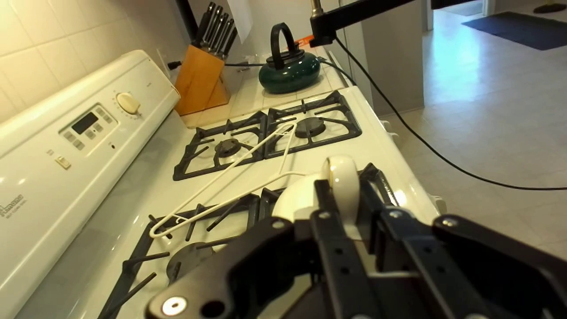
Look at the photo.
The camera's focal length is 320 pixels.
Query: Find the green kettle and give the pixel. It may not be in the frame, in which case answer None.
Result: (x=290, y=73)
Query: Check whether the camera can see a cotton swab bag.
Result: no
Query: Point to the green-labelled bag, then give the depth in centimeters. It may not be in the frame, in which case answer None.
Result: None
Query: Camera distance of pixel (x=463, y=129)?
Result: ~241.4 centimetres
Query: Camera-wise, pixel (x=204, y=105) or pixel (x=54, y=49), which is closer?
Result: pixel (x=54, y=49)
Query: Any stove in view?
Result: yes
